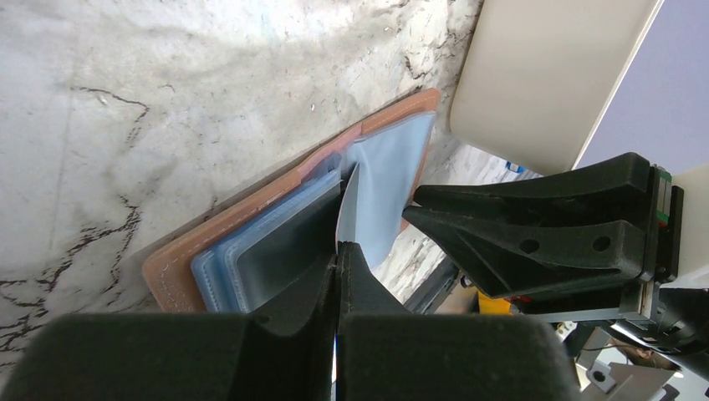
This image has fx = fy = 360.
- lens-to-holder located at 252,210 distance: 0.122m
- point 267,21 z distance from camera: 0.100m
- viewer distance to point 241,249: 0.119m
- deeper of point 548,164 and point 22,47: point 548,164
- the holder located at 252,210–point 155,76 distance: 0.051m
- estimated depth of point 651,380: 0.692m
